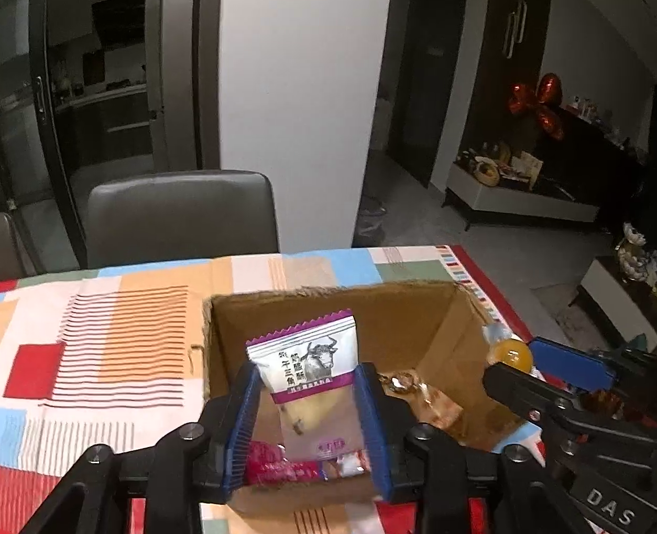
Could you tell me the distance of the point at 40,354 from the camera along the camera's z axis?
0.304 meters

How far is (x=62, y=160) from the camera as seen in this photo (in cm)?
98.5

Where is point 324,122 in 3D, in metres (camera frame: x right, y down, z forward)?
(-0.010, -0.555, 1.155)

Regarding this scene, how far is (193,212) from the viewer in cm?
53.2

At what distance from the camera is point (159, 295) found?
0.427 metres

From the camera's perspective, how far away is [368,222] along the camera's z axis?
1713 millimetres

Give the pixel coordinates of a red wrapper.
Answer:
(274, 463)

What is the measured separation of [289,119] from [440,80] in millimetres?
1907

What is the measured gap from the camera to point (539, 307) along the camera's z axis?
165.7cm

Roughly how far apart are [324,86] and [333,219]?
603 mm

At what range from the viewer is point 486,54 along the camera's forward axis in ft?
5.659

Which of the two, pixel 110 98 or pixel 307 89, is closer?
pixel 307 89

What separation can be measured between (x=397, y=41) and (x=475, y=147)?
1491mm

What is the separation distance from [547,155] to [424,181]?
3.930ft

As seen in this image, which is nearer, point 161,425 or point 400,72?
point 161,425

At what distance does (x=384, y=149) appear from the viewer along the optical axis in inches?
133.21

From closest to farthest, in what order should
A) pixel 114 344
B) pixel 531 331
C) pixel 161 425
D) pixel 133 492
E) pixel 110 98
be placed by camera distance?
pixel 133 492 → pixel 161 425 → pixel 114 344 → pixel 531 331 → pixel 110 98

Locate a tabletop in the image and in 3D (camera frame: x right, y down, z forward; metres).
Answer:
(49, 353), at (-0.386, 0.113, 0.310)

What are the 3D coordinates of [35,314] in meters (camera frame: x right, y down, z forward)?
(-0.468, 0.066, 0.354)

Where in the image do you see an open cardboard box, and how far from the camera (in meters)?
(421, 311), 0.300 meters
